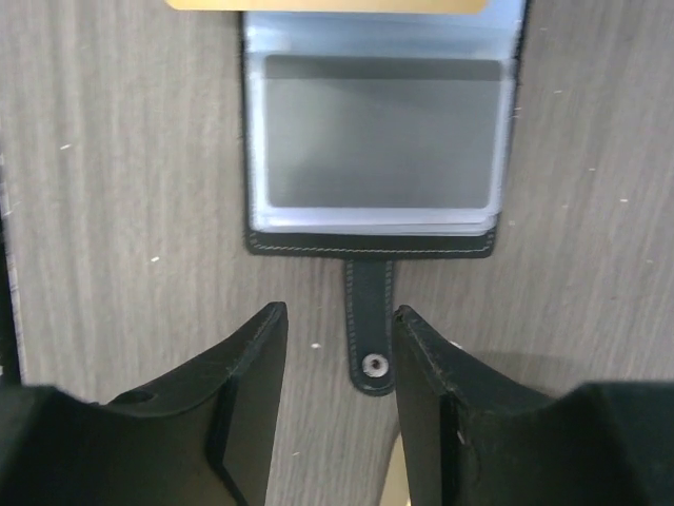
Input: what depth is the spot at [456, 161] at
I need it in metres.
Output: 0.170
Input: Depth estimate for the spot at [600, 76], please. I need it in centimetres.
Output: 17.3
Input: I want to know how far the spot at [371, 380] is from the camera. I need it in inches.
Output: 7.0
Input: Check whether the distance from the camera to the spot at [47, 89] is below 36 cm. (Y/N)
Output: Y
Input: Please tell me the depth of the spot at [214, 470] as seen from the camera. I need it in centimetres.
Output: 6.8
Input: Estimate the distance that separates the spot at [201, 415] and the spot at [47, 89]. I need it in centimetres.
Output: 15.7
